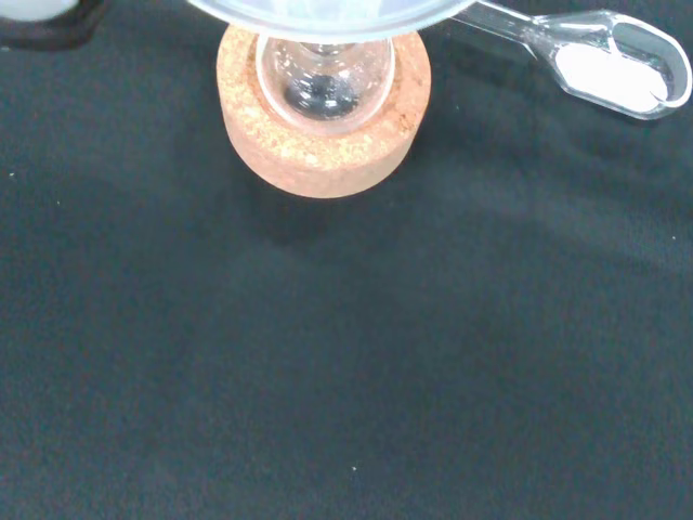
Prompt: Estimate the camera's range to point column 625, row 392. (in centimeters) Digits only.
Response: 25.4

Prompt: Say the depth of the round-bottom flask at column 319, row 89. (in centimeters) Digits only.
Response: 23.8

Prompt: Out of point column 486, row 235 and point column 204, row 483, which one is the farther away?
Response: point column 486, row 235

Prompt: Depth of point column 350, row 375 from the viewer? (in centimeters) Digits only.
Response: 24.3

